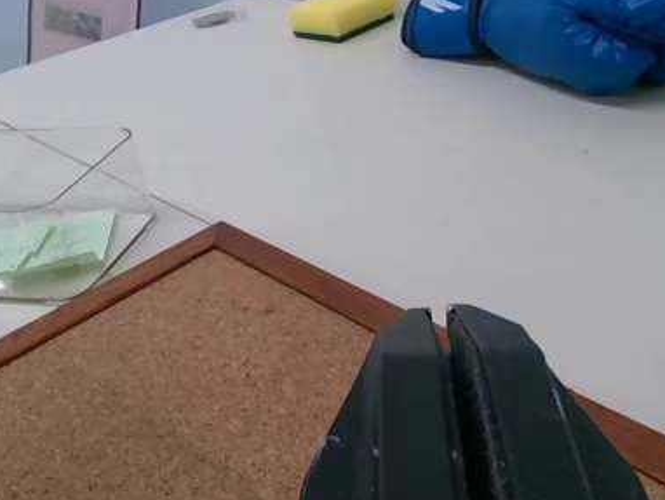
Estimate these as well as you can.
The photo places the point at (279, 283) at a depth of 32.7 centimetres.
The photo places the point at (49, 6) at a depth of 109.0 centimetres.
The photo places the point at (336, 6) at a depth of 69.0 centimetres.
